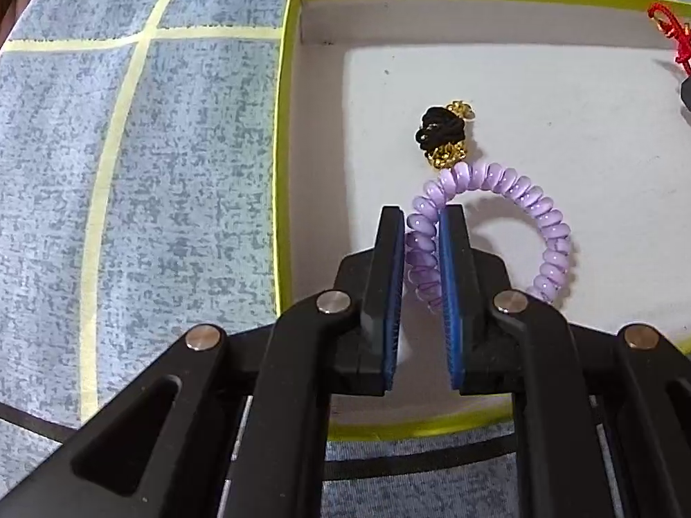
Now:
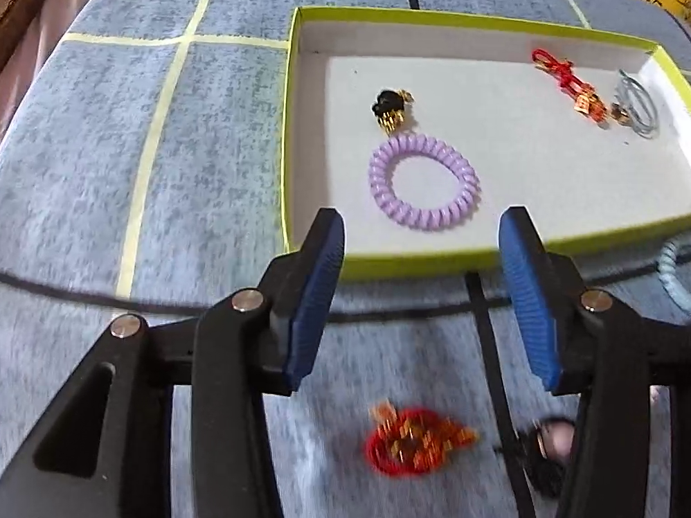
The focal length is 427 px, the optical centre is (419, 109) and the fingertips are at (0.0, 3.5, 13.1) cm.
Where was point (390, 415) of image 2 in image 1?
out of view
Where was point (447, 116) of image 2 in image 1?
[519, 132]
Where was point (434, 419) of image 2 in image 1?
out of view
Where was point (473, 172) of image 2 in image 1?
[562, 219]
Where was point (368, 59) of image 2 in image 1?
[404, 51]
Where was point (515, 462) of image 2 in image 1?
out of view
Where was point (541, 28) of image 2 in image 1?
[624, 0]
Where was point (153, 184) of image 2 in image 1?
[104, 272]
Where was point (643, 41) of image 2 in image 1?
out of view
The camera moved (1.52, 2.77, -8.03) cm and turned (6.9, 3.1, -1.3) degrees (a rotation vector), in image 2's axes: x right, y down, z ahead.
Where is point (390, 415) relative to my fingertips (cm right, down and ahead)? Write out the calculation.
In image 1: out of view, so can't triangulate
Depth ~ 13.3 cm
Right of the camera ~ -1.1 cm
Down from the camera ~ 11.8 cm
Offset = (right, down, depth) - fingertips = (-1.1, 11.8, 13.3) - (0.0, 3.5, 13.1) = (-1.1, 8.3, 0.2) cm
Would the fingertips close on that exact spot? no
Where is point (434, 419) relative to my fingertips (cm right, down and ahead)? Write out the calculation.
In image 1: out of view, so can't triangulate
Depth ~ 12.9 cm
Right of the camera ~ 0.6 cm
Down from the camera ~ 11.6 cm
Offset = (right, down, depth) - fingertips = (0.6, 11.6, 12.9) - (0.0, 3.5, 13.1) = (0.6, 8.1, -0.2) cm
Would the fingertips close on that exact spot? no
